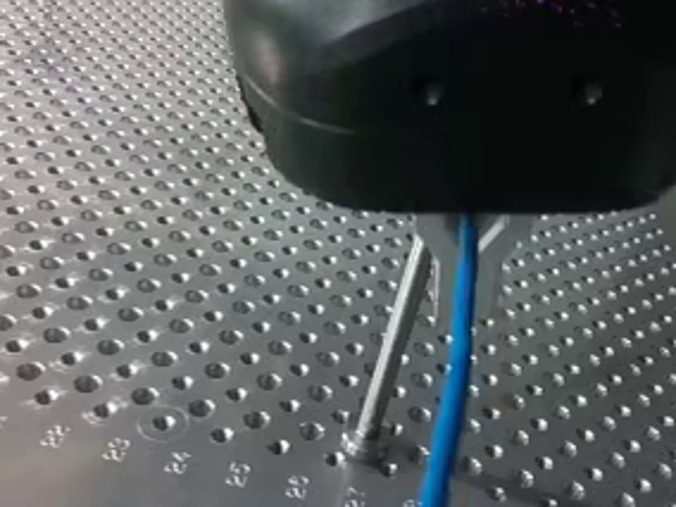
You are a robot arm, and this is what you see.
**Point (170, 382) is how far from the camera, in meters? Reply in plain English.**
From the viewpoint of this photo, point (170, 382) is 0.272 m away.

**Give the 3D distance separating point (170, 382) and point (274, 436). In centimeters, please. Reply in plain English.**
Going straight from point (170, 382) to point (274, 436) covers 4.5 cm.

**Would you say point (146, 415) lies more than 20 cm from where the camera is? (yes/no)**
Yes

